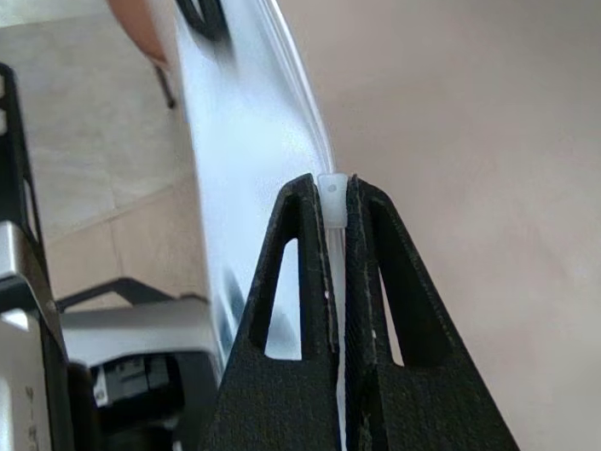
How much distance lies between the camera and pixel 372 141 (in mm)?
277

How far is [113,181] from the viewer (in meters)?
1.286

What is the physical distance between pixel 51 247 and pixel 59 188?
0.514ft

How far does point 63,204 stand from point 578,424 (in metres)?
1.275

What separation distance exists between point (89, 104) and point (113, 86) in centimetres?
8.0

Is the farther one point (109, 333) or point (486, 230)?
point (109, 333)

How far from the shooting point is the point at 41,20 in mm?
1609

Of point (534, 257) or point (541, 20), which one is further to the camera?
point (541, 20)

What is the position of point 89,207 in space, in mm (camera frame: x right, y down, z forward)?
(-489, -42, 1264)

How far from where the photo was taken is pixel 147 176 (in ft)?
4.174

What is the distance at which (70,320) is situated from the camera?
0.851m

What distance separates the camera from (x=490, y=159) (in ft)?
0.858

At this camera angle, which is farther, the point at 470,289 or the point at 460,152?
the point at 460,152

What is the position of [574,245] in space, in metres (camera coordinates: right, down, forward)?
(0.116, 0.008, 0.234)

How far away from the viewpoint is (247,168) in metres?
0.172

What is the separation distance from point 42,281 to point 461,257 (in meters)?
0.398

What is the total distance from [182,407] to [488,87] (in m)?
0.708

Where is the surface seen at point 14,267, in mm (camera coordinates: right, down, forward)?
(-247, 36, 466)

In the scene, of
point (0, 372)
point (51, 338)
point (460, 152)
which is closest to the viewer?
point (460, 152)

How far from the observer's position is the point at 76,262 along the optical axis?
1.207 metres

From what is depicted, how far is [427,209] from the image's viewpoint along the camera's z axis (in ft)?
0.833

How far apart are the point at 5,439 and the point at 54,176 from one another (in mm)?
1065

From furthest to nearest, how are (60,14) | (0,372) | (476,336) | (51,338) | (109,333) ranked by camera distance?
(60,14) > (109,333) > (51,338) > (0,372) > (476,336)
